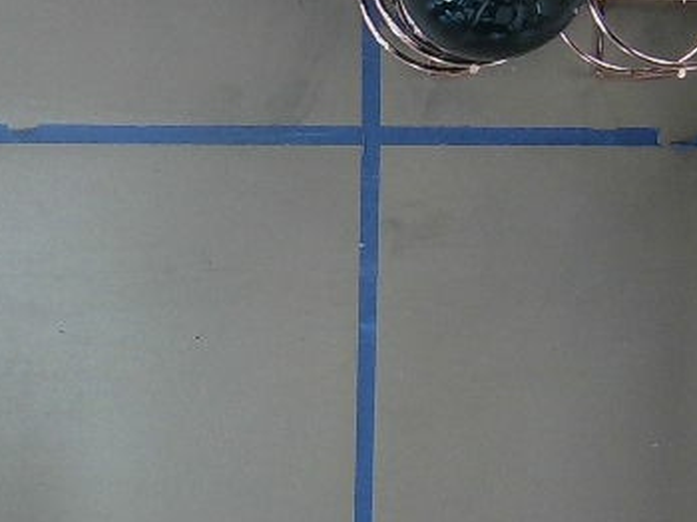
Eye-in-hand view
**At what distance from the camera does the surface at (x=319, y=485) appear?
a: 52 centimetres
b: 113 centimetres
c: 247 centimetres
d: 541 centimetres**
a: 52 centimetres

**Quick one: depth of the surface at (x=536, y=327)?
a: 51 centimetres
b: 170 centimetres
c: 93 centimetres
d: 311 centimetres**
a: 51 centimetres

**Give the depth of the surface at (x=208, y=204) relative to the camera.
a: 49 centimetres
b: 207 centimetres
c: 101 centimetres**
a: 49 centimetres

**Looking at this photo, what's the depth of the surface at (x=592, y=152)?
a: 277 centimetres
b: 49 centimetres
c: 88 centimetres
d: 156 centimetres**
b: 49 centimetres

**Estimate the camera's range to the surface at (x=275, y=347).
a: 81 centimetres
b: 50 centimetres
c: 132 centimetres
d: 31 centimetres**
b: 50 centimetres

**Give me the depth of the surface at (x=393, y=210).
a: 49 centimetres
b: 76 centimetres
c: 117 centimetres**
a: 49 centimetres

**dist the surface at (x=393, y=210) to the surface at (x=592, y=152)?
a: 44 centimetres
b: 11 centimetres
c: 28 centimetres
d: 18 centimetres**
b: 11 centimetres

**Q: distance between the surface at (x=536, y=327) and the surface at (x=275, y=347)?
a: 7 centimetres
b: 29 centimetres
c: 3 centimetres
d: 14 centimetres**
d: 14 centimetres

